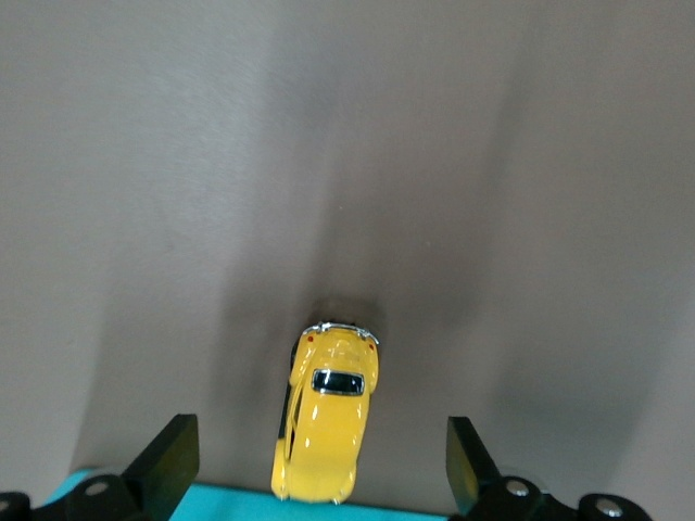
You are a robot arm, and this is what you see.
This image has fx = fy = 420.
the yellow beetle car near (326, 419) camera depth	19.3 cm.
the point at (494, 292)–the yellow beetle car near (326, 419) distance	10.9 cm.
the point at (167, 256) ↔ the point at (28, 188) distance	6.4 cm.
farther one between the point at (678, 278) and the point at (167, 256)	The point at (678, 278).
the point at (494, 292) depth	22.4 cm.
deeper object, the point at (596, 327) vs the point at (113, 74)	The point at (596, 327).
